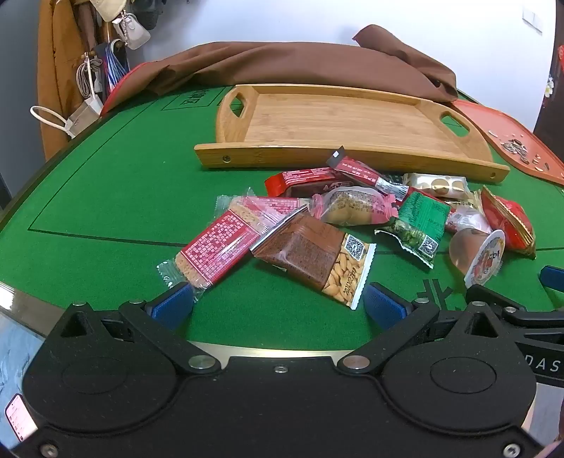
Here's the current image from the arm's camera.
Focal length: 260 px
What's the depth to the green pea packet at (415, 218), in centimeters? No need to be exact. 17 centimeters
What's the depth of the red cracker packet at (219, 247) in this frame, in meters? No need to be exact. 0.17 meters
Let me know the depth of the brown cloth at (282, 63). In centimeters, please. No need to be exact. 48 centimeters
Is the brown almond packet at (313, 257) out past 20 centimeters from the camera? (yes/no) no
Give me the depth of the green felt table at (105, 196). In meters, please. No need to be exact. 0.23 meters
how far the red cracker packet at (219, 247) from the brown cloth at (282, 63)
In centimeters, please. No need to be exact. 47 centimeters
